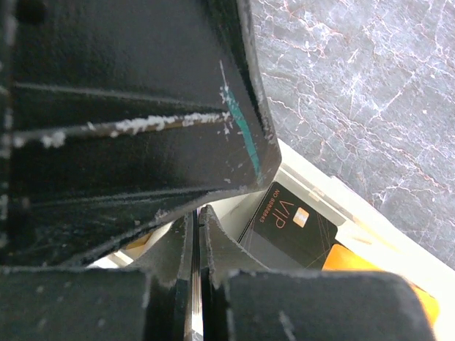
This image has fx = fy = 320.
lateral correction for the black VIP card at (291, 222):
right
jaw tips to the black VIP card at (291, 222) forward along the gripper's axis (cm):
2
